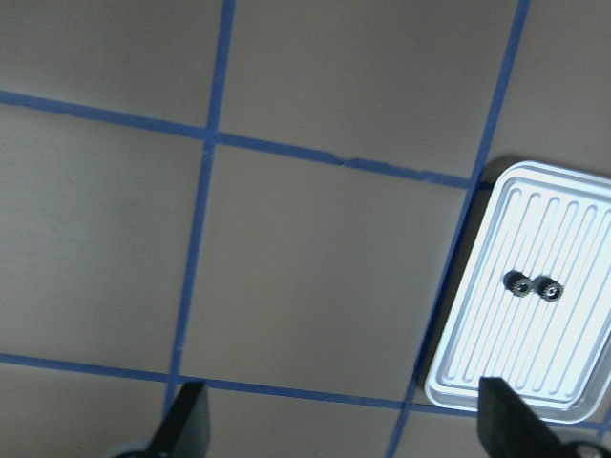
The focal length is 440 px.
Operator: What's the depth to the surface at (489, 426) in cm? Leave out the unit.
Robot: 13.5
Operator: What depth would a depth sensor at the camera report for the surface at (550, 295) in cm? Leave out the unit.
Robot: 44.1
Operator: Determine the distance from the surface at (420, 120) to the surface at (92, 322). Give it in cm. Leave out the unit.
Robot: 35.2
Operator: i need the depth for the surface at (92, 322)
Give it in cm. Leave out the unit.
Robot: 41.5
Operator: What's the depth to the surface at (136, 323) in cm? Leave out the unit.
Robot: 41.9
